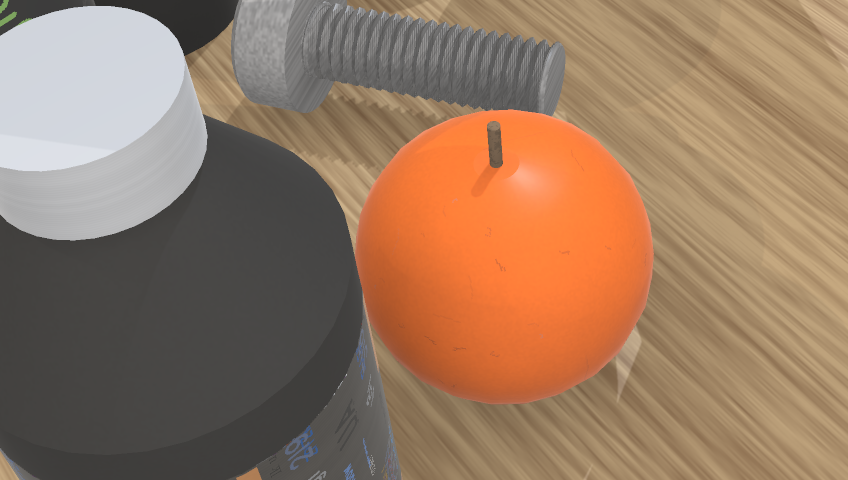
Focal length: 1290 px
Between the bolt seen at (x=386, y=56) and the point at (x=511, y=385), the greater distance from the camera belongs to the bolt seen at (x=386, y=56).
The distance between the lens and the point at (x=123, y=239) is 0.167 m.
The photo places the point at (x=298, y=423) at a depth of 0.187 m.
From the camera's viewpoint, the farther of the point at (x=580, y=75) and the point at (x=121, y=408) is the point at (x=580, y=75).
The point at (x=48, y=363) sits 0.172 m from the camera.
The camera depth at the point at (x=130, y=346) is 0.170 m.
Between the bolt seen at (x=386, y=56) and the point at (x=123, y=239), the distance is 0.159 m.
